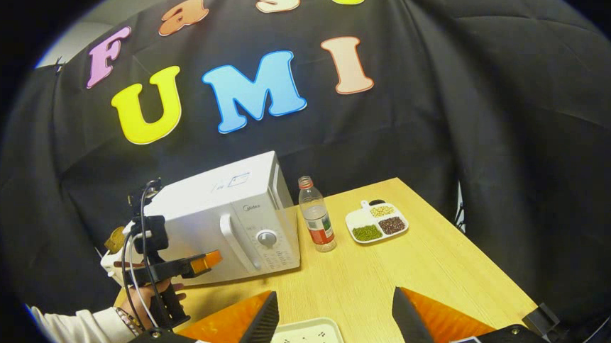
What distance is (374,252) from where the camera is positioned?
491 mm

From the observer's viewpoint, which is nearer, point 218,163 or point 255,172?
point 255,172

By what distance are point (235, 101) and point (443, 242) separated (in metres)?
0.764

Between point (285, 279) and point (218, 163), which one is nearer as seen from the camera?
point (285, 279)

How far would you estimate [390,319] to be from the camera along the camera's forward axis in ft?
0.993

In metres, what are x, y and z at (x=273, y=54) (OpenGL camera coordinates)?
(-0.117, 0.450, -0.668)

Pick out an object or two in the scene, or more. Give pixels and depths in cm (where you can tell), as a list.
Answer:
- divided tray [377,222]: 58.7 cm
- white sleeve [79,333]
- bottle [318,215]: 50.9 cm

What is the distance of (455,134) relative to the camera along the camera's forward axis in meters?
0.671

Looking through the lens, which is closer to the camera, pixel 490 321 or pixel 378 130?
pixel 490 321

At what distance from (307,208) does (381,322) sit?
1.037ft

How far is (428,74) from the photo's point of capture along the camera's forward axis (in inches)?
27.88

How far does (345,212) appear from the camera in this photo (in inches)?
27.11

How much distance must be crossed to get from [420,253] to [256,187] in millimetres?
399

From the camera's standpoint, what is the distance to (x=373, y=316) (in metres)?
0.320

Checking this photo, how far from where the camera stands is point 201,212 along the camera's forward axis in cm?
42.8

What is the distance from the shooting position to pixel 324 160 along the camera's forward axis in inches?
30.76

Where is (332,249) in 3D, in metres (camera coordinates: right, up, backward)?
(0.066, -0.221, -0.539)

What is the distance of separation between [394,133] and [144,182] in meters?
0.968
